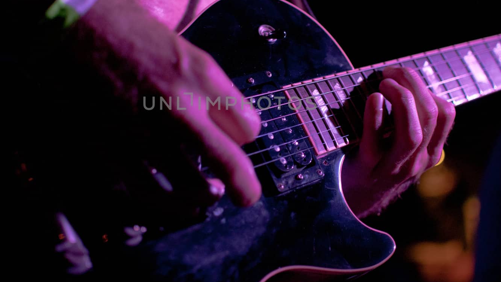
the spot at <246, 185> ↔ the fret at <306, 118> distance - 10.4 centimeters
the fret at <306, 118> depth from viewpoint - 27.1 centimeters
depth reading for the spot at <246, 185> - 18.5 centimeters
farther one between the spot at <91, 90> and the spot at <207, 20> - the spot at <207, 20>
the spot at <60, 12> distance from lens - 17.4 centimeters
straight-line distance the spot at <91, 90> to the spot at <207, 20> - 12.0 centimeters
